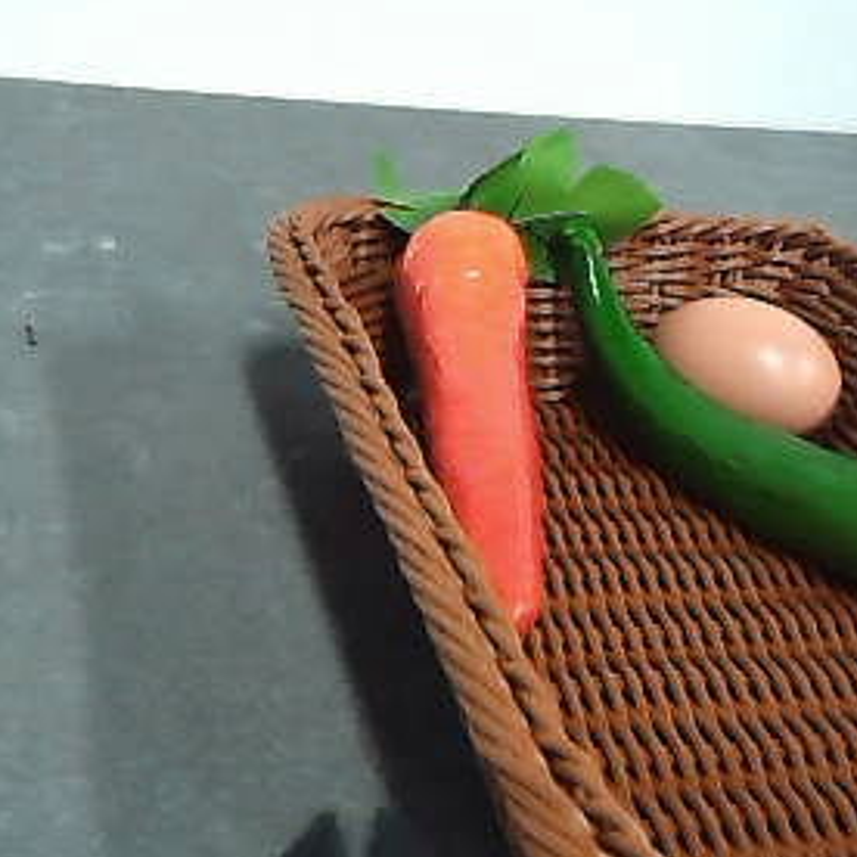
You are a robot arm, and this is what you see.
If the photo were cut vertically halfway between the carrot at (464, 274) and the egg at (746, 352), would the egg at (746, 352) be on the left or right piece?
Right.
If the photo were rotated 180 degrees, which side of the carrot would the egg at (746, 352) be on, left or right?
Left.
